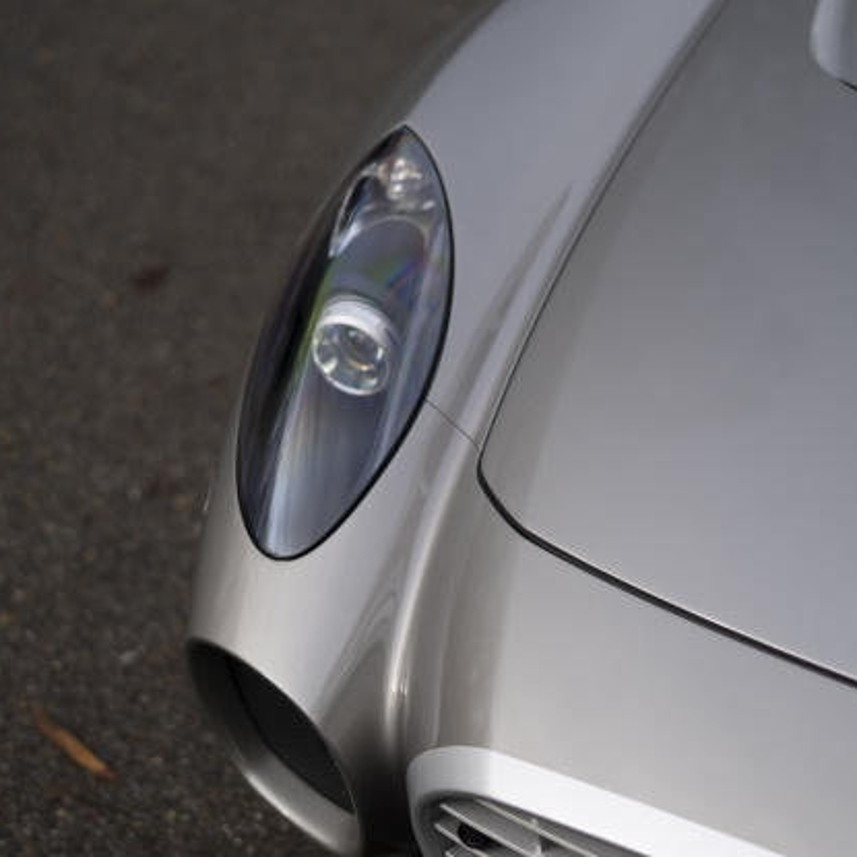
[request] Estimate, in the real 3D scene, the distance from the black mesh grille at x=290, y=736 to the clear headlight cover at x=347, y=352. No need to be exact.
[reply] 0.3 meters
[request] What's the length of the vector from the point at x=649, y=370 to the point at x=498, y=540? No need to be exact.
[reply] 0.2 meters
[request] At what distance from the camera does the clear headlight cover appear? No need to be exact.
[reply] 2.0 meters
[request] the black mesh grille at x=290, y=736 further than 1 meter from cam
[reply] yes
